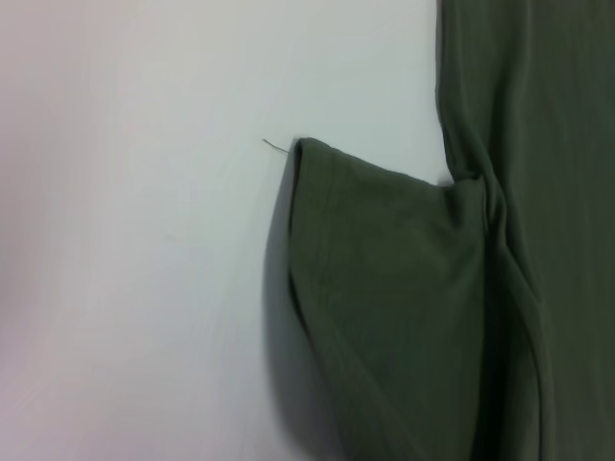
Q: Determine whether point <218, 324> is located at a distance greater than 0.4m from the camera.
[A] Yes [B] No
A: B
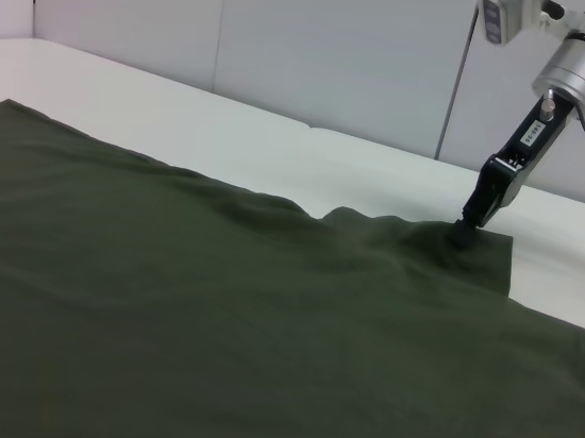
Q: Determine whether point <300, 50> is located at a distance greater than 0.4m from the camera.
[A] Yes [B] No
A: A
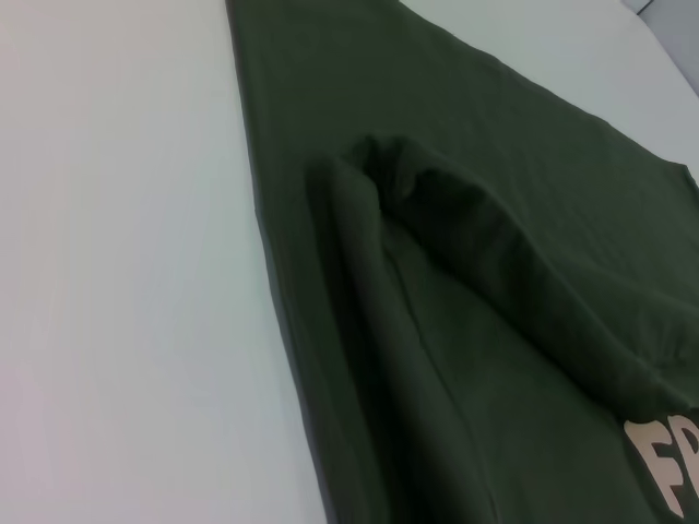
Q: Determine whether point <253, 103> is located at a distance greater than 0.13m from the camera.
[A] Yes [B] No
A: A
